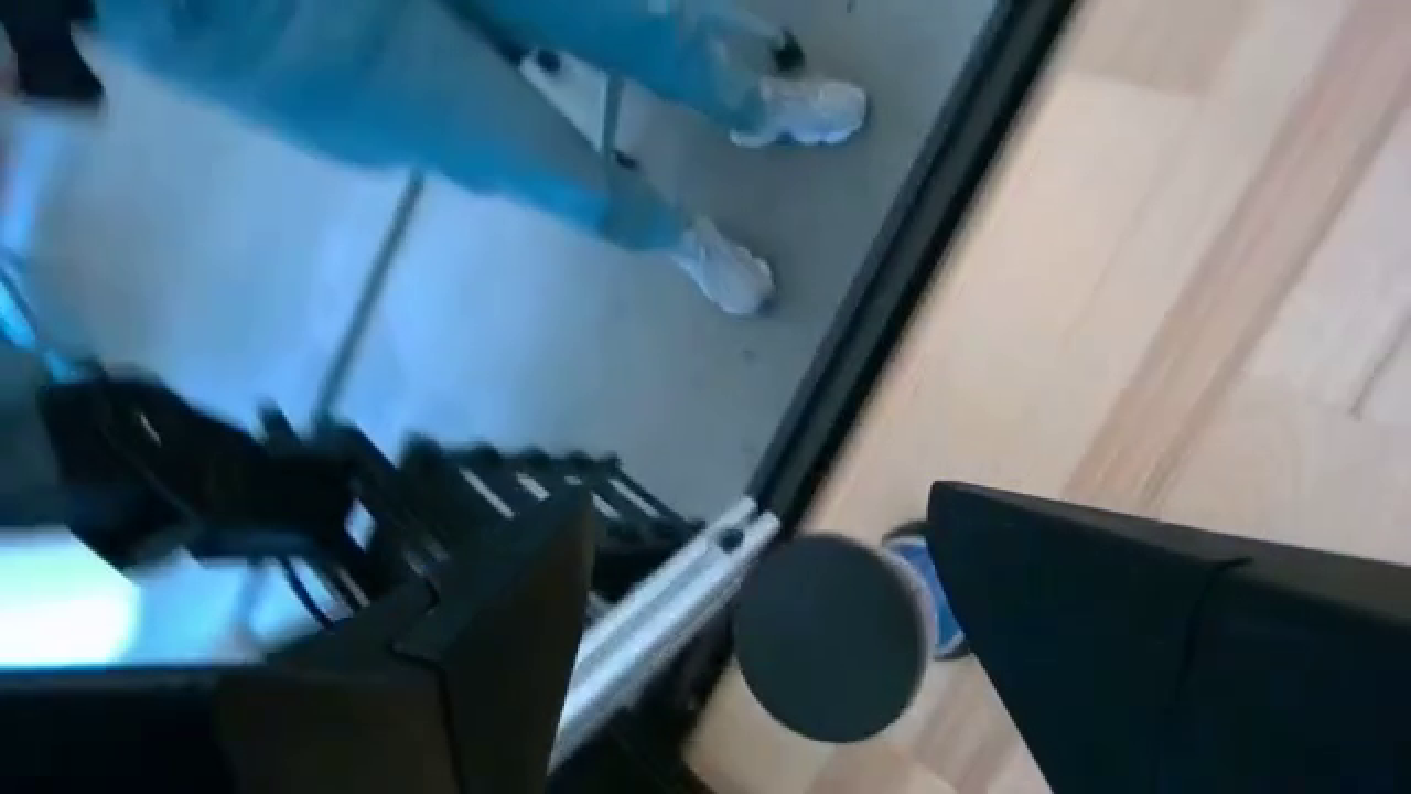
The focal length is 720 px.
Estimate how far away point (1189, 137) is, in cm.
22.1
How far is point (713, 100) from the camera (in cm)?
118.2
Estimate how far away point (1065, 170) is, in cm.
23.9
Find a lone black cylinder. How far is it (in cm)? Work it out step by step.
Position in the image: (832, 636)
Endpoints: (830, 534), (830, 742)
Apparent size = 742 - 534 = 208 px
Actual size ≈ 4.5 cm
Depth = focal length * actual size / apparent size = 720 * 4.5 / 208 = 15.6 cm
